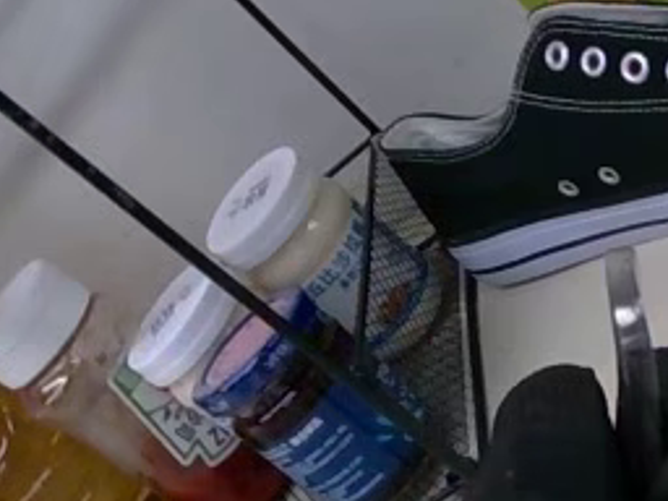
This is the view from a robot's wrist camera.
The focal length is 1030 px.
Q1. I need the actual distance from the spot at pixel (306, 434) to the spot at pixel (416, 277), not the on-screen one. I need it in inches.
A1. 4.8 in

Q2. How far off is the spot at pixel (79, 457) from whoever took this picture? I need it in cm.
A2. 50.9 cm

